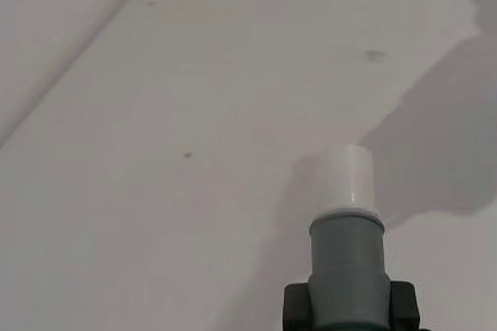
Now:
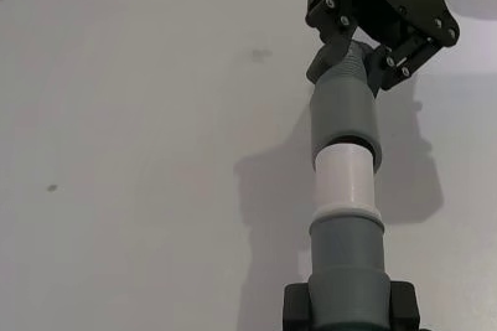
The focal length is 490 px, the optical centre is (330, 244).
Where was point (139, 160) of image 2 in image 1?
[263, 139]
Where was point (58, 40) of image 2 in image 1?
[200, 36]
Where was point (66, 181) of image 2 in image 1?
[201, 152]
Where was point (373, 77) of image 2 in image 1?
moved
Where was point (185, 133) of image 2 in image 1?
[303, 119]
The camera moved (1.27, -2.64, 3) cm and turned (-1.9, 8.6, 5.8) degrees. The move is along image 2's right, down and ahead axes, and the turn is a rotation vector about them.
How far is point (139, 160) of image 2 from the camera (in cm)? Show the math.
In image 1: (263, 139)
Lens distortion: small
Without the rotation = (263, 139) rotated by (1.9, -8.6, -5.8) degrees = (173, 129)
Shift in x = 173 - 139 = 34 px
Pixels from centre = 173 - 330 = -157 px
Depth = (focal length · move right - pixels from centre · move ahead) / shift = (490 · 1.27 - (-157) · 3) / 34 = (622.3 - (-471)) / 34 = 1093.3 / 34 = 32.2 cm
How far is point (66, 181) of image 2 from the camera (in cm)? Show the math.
In image 1: (201, 152)
Lens distortion: small
Without the rotation = (201, 152) rotated by (1.9, -8.6, -5.8) degrees = (107, 148)
Shift in x = 107 - 66 = 41 px
Pixels from centre = 107 - 330 = -223 px
Depth = (focal length · move right - pixels from centre · move ahead) / shift = (490 · 1.27 - (-223) · 3) / 41 = (622.3 - (-669)) / 41 = 1291.3 / 41 = 31.5 cm
